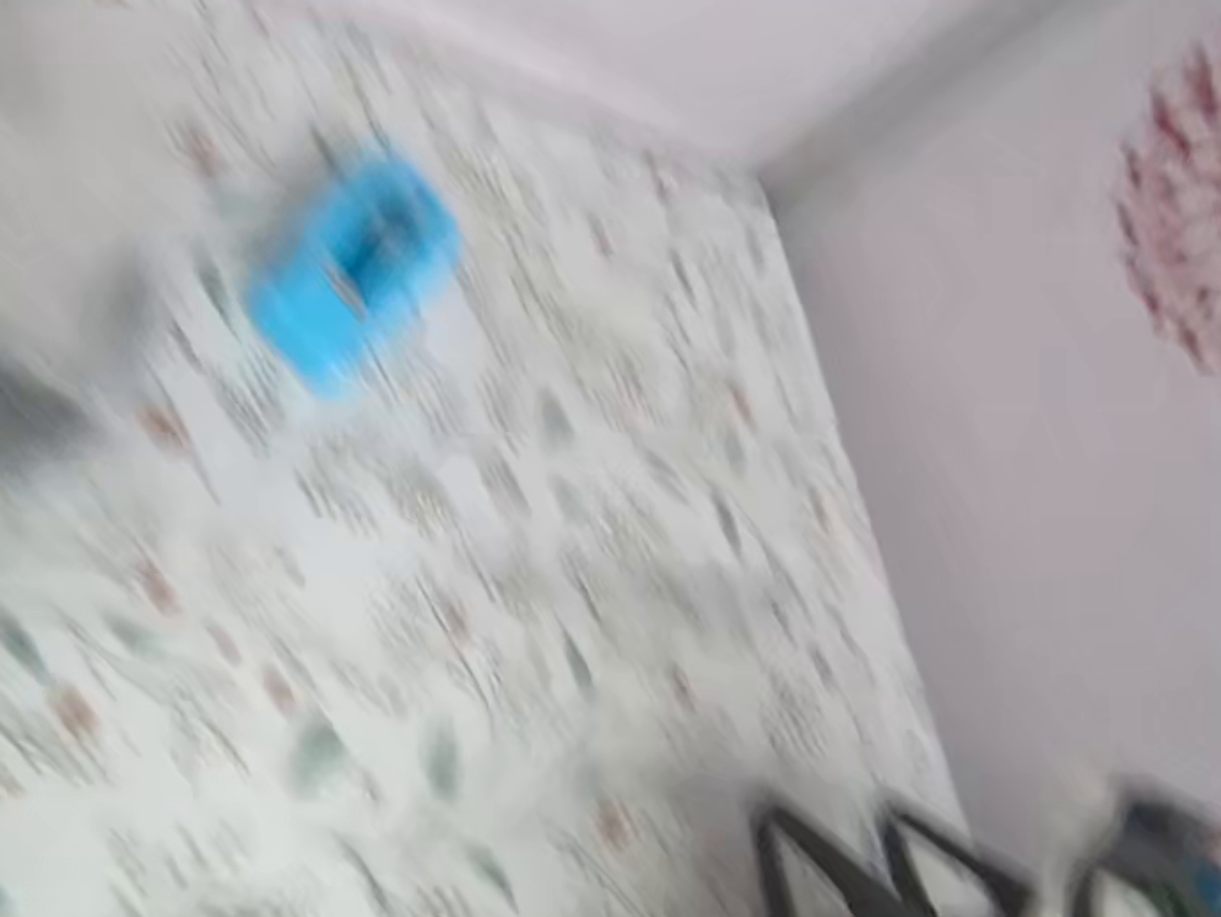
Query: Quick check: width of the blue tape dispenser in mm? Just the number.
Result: 57
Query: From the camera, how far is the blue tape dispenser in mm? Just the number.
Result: 473
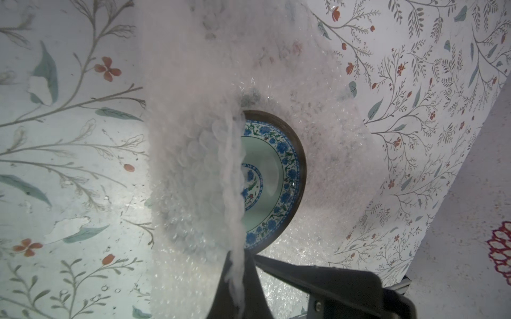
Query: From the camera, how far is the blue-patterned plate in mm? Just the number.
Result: 193
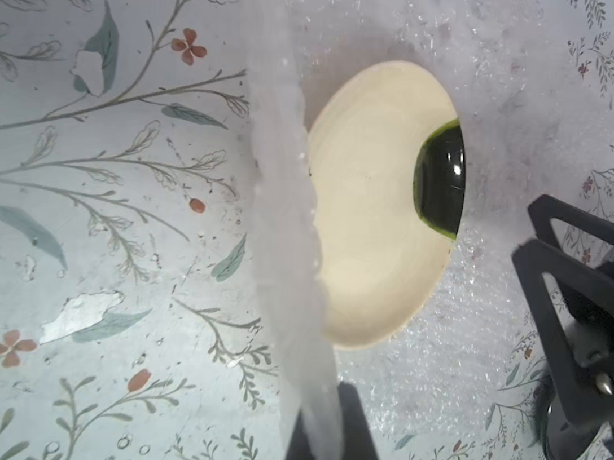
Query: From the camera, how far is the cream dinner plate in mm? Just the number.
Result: 228
